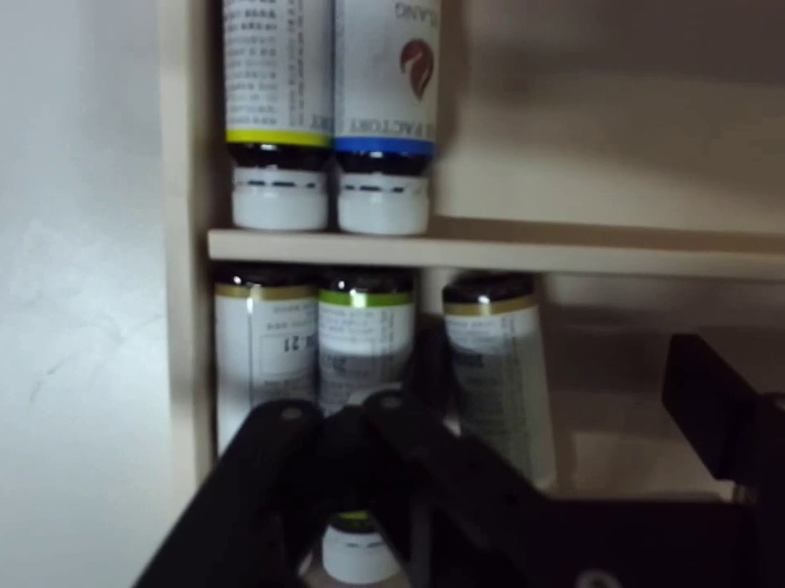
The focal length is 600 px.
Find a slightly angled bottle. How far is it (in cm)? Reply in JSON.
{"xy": [500, 376], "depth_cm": 14.5}
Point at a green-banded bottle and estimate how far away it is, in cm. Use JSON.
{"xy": [366, 335], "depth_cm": 14.0}
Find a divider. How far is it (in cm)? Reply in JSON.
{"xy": [620, 261], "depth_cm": 14.9}
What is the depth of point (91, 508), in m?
0.16
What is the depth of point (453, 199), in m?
0.16
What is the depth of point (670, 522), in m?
0.09
